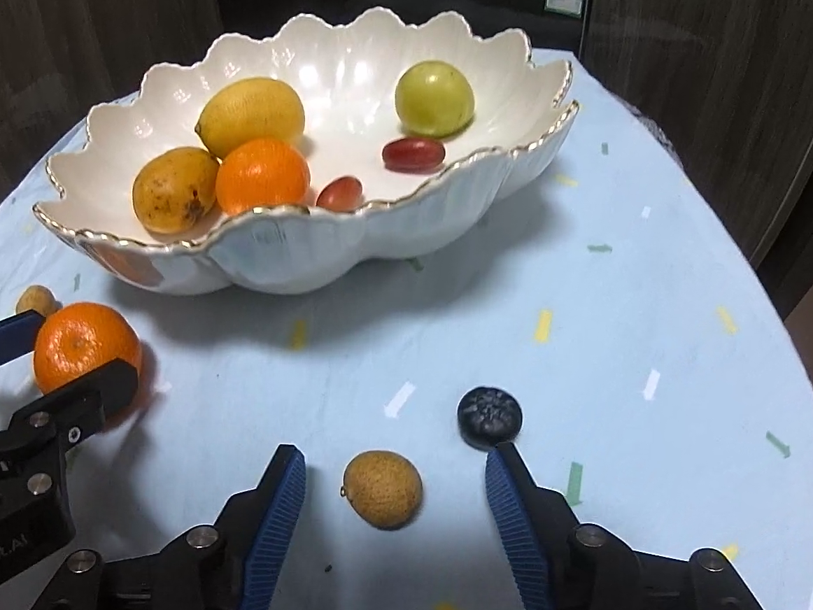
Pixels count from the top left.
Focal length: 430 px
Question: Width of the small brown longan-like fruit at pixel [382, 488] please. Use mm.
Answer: Approx. 25 millimeters.

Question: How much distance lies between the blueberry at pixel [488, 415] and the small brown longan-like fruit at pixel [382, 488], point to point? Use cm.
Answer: Approx. 4.1 centimeters.

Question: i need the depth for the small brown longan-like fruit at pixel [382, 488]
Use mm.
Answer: Approx. 113 millimeters.

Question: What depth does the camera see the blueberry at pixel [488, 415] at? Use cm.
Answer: Approx. 13.1 centimeters.

